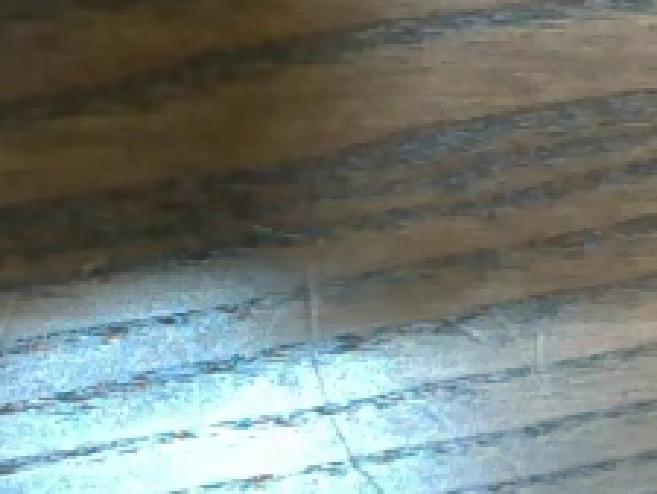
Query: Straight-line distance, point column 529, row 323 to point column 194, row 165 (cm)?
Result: 3.9 cm.
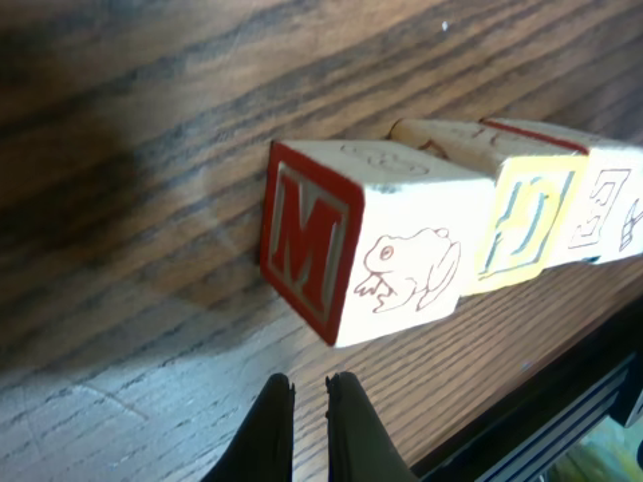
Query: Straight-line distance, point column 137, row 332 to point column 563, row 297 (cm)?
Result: 18.5 cm.
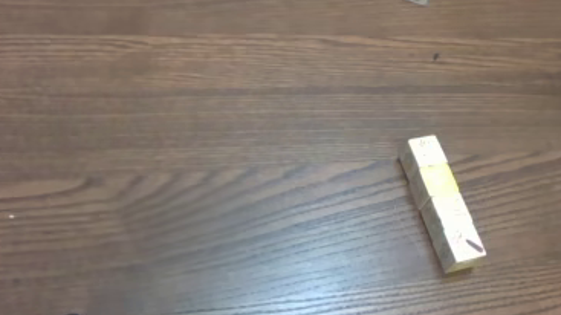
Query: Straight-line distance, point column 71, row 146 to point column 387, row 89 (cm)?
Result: 30.3 cm.
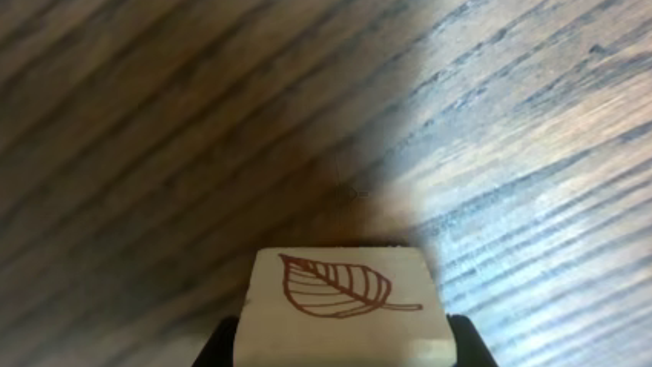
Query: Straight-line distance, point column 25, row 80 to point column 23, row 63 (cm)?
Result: 0.3 cm.
